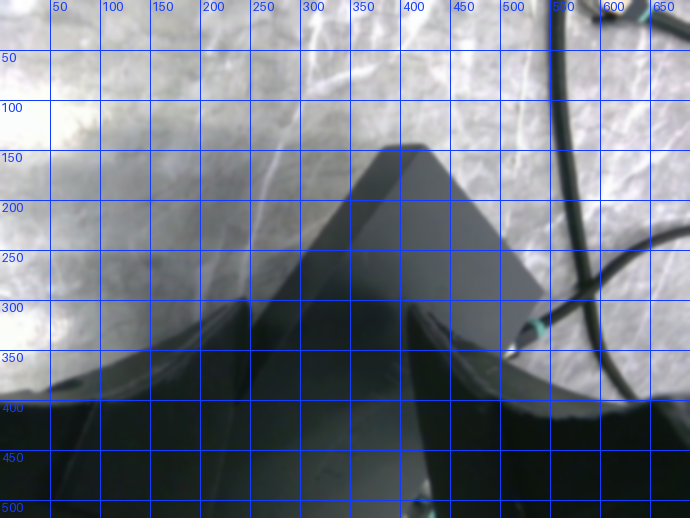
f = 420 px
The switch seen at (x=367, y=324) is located 1.5cm from the end effector's fingertips.
